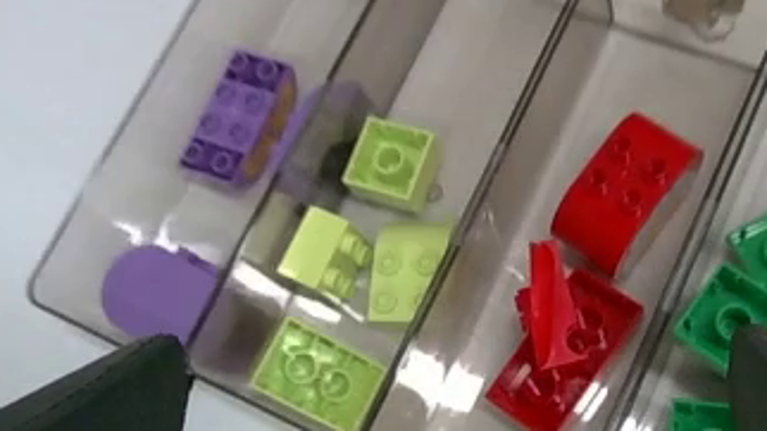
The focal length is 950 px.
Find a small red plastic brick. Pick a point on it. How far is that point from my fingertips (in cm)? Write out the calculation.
Where the fingertips would meet: pixel (455, 350), depth ≈ 14.9 cm
Small red plastic brick: pixel (639, 163), depth ≈ 36.3 cm
Forward = object depth - fingertip depth = 36.3 - 14.9 = 21.4 cm
Right of the fingertips ≈ 6.3 cm
Down from the fingertips ≈ -4.4 cm
Straight-line distance = √(forward² + right² + down²) = √(21.4² + 6.3² + (-4.4)²) = 22.7 cm
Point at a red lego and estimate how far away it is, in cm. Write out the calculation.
Location: (539, 398)
Edges: (518, 421), (611, 285)
Apparent size = √((611 - 518)² + (421 - 285)²) = 165 px
True size ≈ 6.3 cm
Depth = focal length · true size / apparent size = 950 · 6.3 / 165 = 36.3 cm
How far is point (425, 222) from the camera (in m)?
0.41
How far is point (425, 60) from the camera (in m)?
0.44
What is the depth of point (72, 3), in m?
0.49
